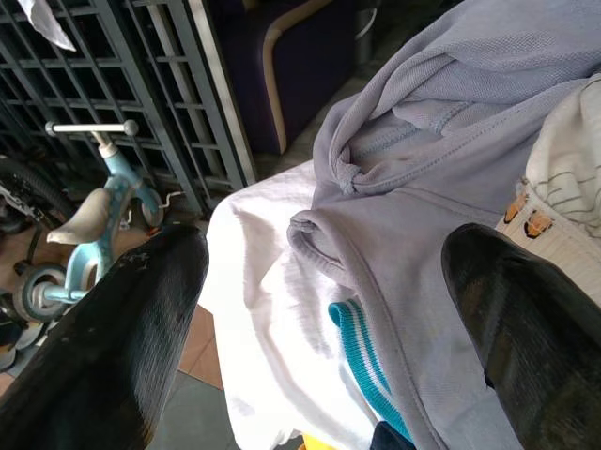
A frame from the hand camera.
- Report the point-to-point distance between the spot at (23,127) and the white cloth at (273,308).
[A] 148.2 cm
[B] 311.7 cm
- A
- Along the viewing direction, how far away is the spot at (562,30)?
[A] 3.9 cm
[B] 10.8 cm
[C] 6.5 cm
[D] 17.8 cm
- D
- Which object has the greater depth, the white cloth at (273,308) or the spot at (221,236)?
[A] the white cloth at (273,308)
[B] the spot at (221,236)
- B
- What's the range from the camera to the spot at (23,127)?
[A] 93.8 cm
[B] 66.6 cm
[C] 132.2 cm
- C
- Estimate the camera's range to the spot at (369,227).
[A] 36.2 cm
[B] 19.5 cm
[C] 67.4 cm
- B
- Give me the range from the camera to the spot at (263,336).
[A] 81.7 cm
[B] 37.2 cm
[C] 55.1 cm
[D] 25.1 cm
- D
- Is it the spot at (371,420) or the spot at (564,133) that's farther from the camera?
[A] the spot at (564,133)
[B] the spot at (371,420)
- B
